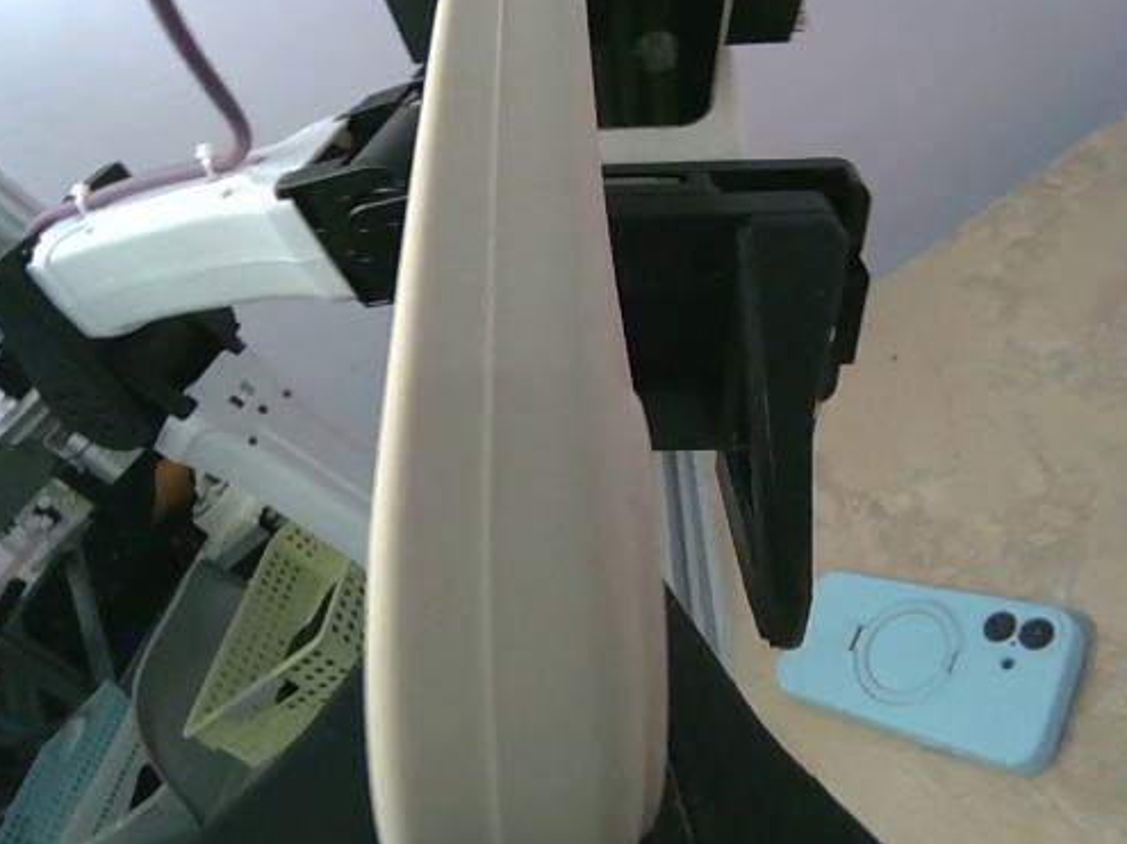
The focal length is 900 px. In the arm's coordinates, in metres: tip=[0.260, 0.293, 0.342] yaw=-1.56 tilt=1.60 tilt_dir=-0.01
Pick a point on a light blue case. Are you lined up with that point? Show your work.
Light blue case: pixel (925, 663)
Where the gripper would land if lowered vertically: below the picture
Gap right in the picture ≈ -0.042 m
Gap up in the picture ≈ 0.249 m
Picture right, in the arm's axes = (cos(yaw), sin(yaw)) = (cos(-1.56), sin(-1.56)) = (0.011, -1.000)
Picture up, in the arm's axes = (-sin(yaw), cos(yaw)) = (1.000, 0.011)
Move = gap right × picture right + gap up × picture up = -0.042 × (0.011, -1.000) + 0.249 × (1.000, 0.011) = (0.249, 0.045) m
Target = tip + move = (0.260, 0.293) + (0.249, 0.045) = (0.509, 0.338) m
Length of the move = √(0.249² + 0.045²) = 0.253 m
Lined up (within 0.02 m)? 0.253 ≥ 0.02, so no
